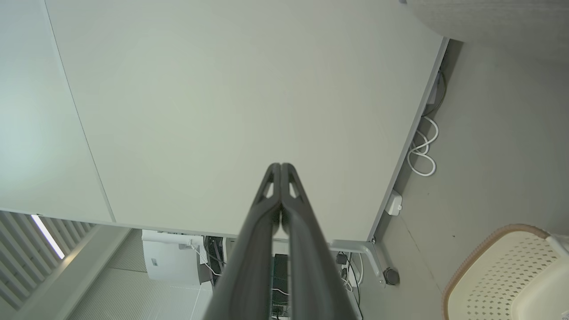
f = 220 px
Input: From where the camera is, is point (99,41) the more distant one compared to point (169,178)? True or false?
Output: false
Input: From where the camera is, is point (333,180) the more distant one compared to point (264,25)? True or false?
Output: true
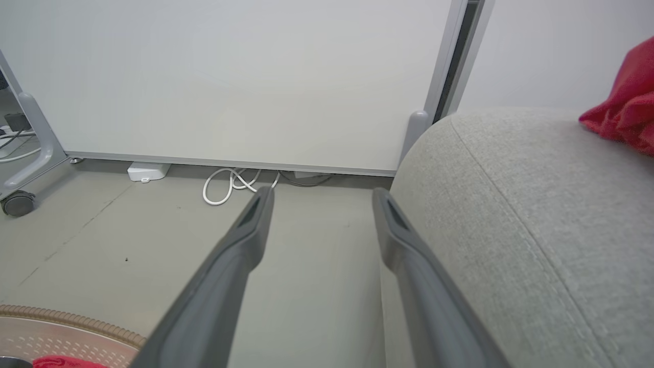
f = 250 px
Input: From where the camera is, is point (137,260) the more distant one compared to point (477,118)? True or false?
Output: true
Input: From where the camera is, is point (356,276) the more distant one compared to point (421,123)? True or false?
Output: false
